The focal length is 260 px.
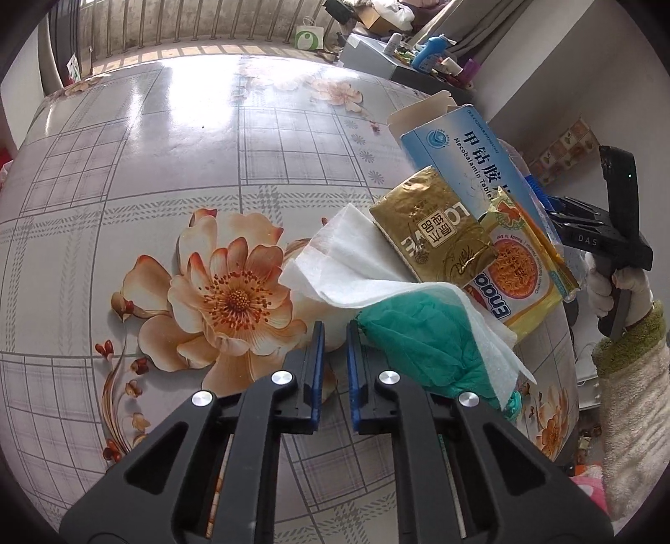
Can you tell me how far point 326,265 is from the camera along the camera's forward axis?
0.471 ft

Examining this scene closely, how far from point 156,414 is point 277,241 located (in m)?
0.119

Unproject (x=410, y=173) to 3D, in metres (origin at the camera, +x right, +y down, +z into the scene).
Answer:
(0.070, -0.088, 0.228)

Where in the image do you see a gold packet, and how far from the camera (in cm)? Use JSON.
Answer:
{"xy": [436, 226], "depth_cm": 14.5}

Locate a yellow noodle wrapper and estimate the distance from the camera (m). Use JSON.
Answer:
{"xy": [515, 272], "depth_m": 0.148}

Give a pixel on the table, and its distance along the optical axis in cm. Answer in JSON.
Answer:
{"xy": [168, 168], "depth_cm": 14.1}

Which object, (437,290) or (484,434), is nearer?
(484,434)

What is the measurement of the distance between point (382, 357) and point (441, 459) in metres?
0.048

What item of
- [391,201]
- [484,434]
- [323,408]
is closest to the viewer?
[484,434]

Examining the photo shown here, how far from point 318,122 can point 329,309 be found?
174mm

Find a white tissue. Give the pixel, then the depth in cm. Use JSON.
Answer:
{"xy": [335, 260], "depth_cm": 14.6}

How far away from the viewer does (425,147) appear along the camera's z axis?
0.173 meters

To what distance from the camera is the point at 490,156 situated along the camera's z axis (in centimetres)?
15.7

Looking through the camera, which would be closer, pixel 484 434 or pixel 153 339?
pixel 484 434

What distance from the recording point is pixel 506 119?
3.166 feet

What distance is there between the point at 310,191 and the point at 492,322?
147 millimetres

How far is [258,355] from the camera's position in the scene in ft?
0.388

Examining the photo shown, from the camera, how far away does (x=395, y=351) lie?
0.348ft

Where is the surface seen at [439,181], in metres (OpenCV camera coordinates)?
(0.066, -0.055, 0.150)

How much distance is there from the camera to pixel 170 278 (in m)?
0.116

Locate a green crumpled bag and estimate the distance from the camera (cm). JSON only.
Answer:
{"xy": [419, 335], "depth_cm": 10.6}

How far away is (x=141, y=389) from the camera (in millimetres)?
87

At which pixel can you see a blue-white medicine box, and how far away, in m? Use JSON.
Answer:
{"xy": [469, 163], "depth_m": 0.161}
